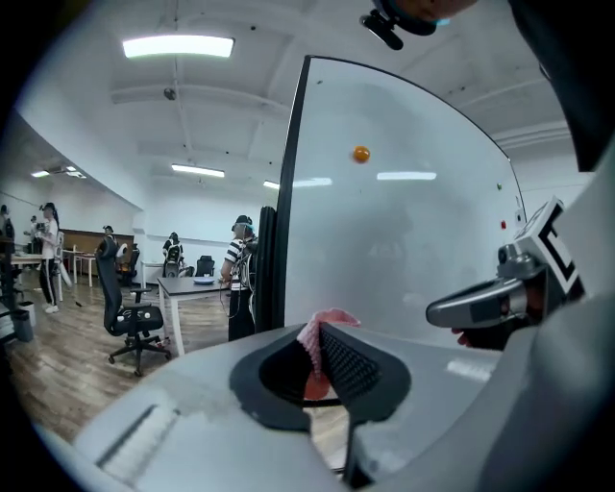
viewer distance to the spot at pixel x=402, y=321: 221 mm
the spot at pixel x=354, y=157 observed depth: 231 mm
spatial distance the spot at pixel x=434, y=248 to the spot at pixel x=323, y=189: 243 mm
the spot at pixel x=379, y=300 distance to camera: 220 mm
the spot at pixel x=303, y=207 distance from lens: 219 mm
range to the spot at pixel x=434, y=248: 234 mm
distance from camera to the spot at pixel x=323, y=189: 223 mm
